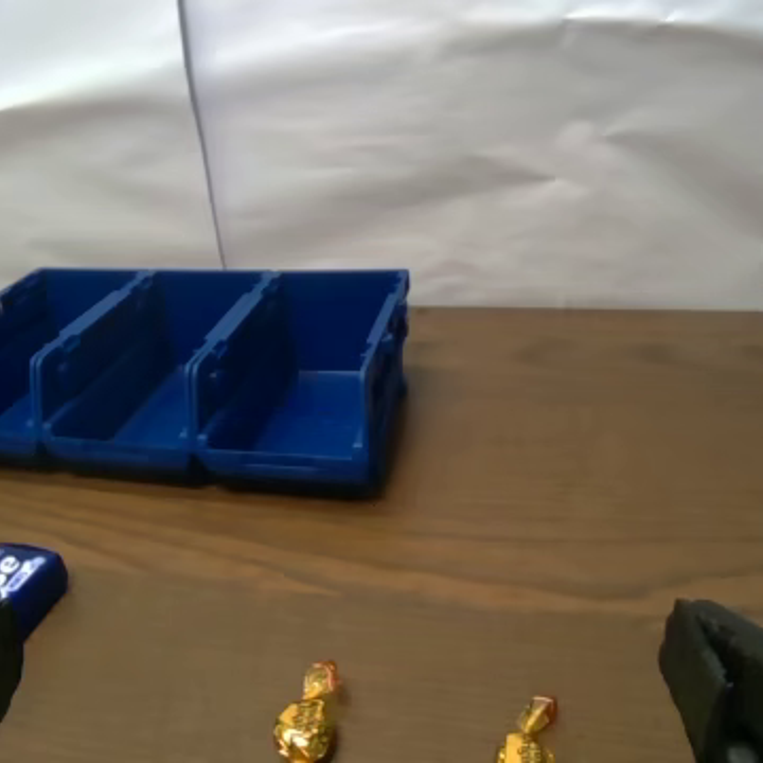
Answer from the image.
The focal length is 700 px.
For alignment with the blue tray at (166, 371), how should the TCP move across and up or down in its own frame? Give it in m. 0.143 m left; 0.162 m down.
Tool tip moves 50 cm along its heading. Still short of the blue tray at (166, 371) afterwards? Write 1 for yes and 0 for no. 0
